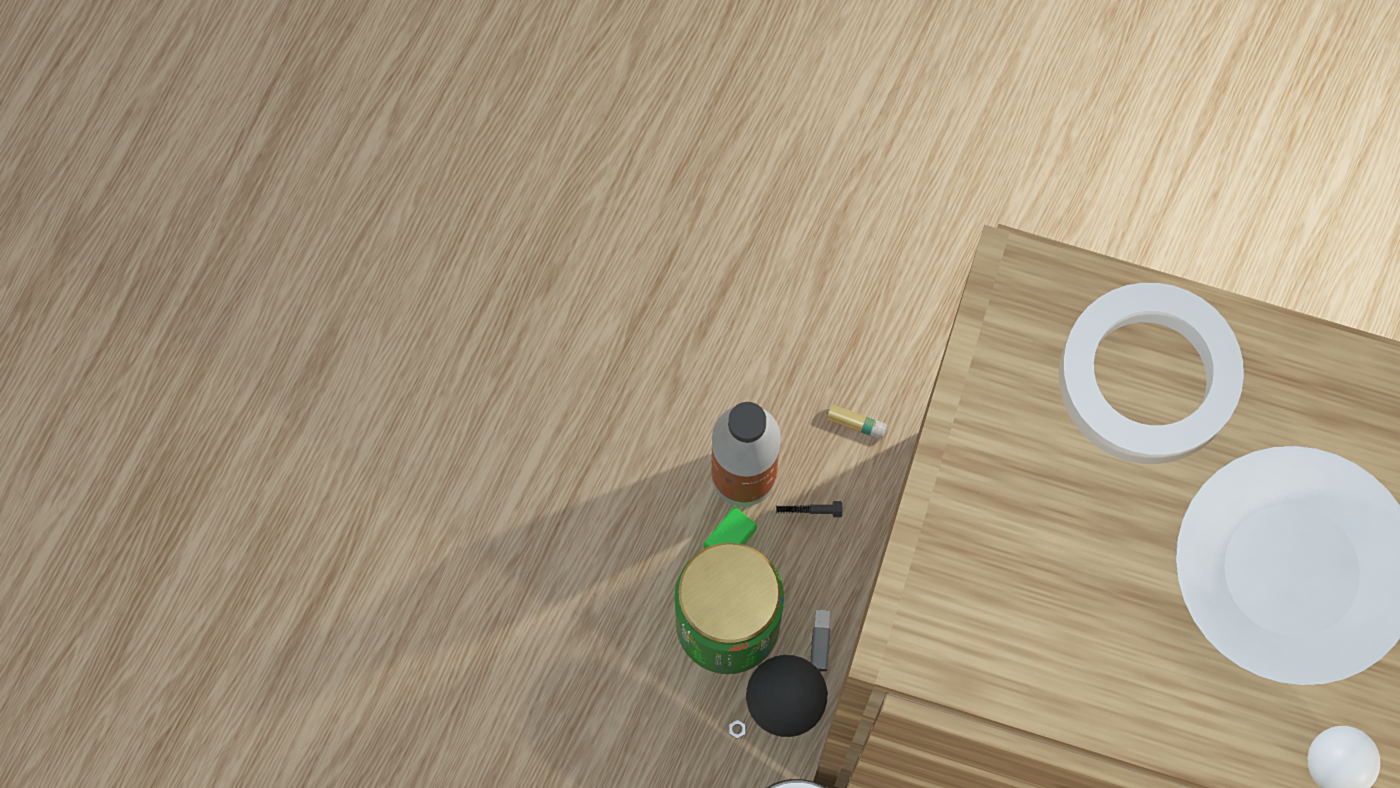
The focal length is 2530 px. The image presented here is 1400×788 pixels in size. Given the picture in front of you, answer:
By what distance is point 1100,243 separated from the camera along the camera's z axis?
2201 mm

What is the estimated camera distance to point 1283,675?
1.552 metres

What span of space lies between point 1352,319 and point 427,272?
80.0 cm

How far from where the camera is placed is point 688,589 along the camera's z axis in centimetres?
198.1

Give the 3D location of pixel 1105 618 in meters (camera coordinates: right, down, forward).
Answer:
(0.253, 0.140, 1.582)

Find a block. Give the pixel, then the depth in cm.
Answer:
(732, 529), 210.6 cm

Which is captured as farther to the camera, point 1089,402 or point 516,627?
point 516,627

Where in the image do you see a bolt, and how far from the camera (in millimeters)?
(813,509), 2126 millimeters

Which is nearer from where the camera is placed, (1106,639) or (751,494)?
(1106,639)

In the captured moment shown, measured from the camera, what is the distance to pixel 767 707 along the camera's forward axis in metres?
2.031

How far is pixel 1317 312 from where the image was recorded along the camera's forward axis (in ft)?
7.165

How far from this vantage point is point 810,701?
2.031 meters

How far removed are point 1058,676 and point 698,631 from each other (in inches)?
18.09

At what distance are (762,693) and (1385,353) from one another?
0.622m

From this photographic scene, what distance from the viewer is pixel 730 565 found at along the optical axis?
6.515 ft

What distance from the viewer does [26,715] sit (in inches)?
82.21

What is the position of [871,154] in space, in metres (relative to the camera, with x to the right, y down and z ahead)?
(0.151, -0.210, 2.224)

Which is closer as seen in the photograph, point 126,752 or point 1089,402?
point 1089,402

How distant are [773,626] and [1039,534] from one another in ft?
1.427
